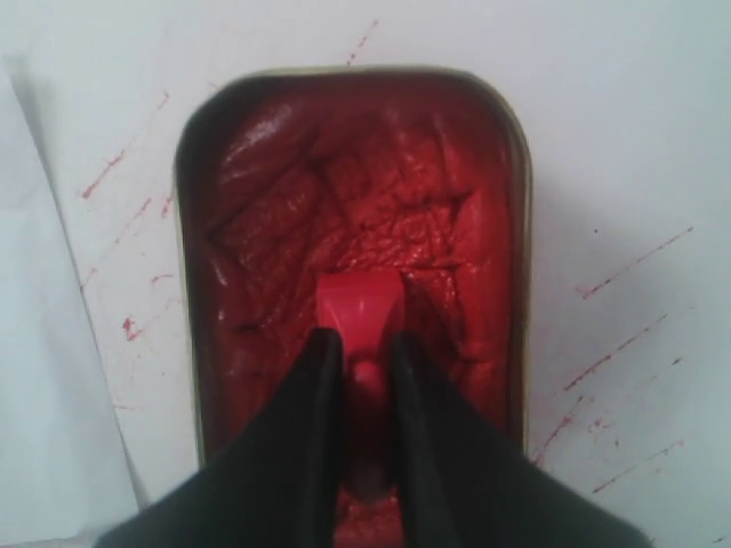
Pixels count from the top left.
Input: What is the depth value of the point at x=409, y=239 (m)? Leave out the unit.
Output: 0.127
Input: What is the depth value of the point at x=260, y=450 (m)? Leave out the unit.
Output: 0.076
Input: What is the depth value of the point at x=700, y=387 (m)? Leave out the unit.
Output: 0.182
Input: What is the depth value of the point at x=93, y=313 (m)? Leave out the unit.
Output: 0.170
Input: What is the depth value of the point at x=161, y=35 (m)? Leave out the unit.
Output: 0.155
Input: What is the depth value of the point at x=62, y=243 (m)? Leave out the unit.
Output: 0.165
